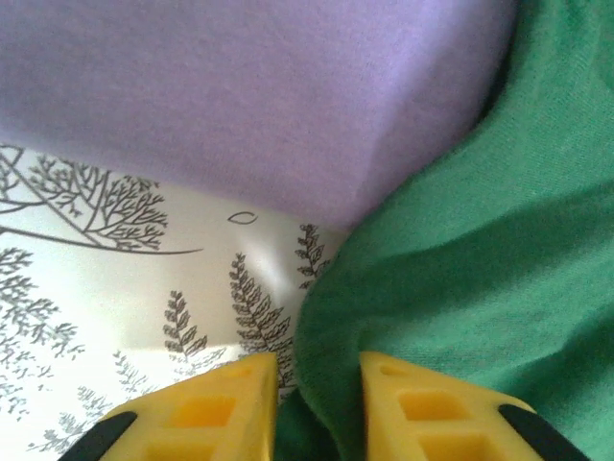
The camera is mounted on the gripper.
From the lens, pixel (249, 327) is about 102 mm away.
Straight-line distance, pixel (249, 327) to pixel (335, 147): 54 mm.
The vector from pixel (501, 370) to pixel (454, 121) has a length of 84 mm.
Along the camera's viewing axis, pixel (553, 406) is 128 mm out.
Depth comparison of pixel (501, 370) and pixel (106, 293): the farther is pixel (501, 370).
As far as I can tell, pixel (483, 46) is 83 mm from the camera.
The z-distance from the camera to pixel (454, 121) is 86 mm.
Measured in 3D, the distance from pixel (483, 46) to pixel (106, 293) is 103 mm.
